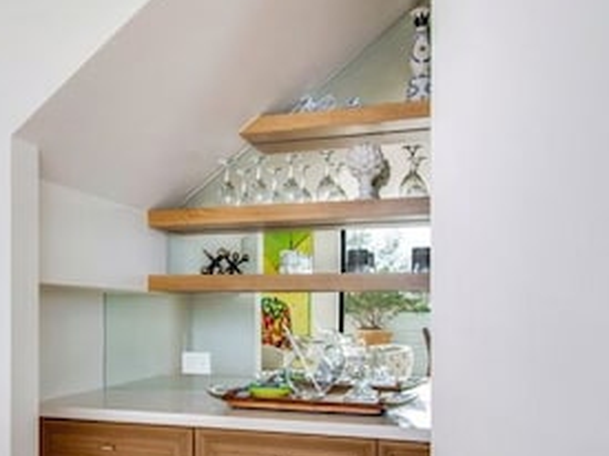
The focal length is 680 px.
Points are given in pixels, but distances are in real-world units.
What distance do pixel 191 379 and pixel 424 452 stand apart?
145 centimetres

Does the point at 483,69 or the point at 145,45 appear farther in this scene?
the point at 145,45

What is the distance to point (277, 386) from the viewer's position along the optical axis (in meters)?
2.57

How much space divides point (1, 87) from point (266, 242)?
153cm

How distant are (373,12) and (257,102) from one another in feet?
2.09

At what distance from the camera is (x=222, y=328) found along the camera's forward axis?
3.25 metres

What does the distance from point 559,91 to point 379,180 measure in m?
1.57

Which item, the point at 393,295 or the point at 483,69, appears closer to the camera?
the point at 483,69

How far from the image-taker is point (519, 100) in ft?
4.14

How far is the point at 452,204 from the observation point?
130cm

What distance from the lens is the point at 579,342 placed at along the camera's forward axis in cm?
117

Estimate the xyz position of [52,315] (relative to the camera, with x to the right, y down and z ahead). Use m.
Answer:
(-1.02, 0.35, 2.59)

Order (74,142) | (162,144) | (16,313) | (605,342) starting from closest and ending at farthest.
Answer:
(605,342)
(16,313)
(74,142)
(162,144)

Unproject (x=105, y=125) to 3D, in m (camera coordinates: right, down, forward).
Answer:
(-0.64, -0.33, 2.14)

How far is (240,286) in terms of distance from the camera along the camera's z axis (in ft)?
9.05

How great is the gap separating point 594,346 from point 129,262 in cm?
199

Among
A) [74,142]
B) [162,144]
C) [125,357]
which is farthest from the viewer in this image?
[125,357]

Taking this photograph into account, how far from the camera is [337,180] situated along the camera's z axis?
311 centimetres

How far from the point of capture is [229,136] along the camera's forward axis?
2832 mm

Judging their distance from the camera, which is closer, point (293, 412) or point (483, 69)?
point (483, 69)

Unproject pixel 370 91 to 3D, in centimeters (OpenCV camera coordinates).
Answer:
(26, -58, 317)

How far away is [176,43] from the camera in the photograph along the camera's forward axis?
2058 millimetres

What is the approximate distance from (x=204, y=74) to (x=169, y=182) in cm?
68
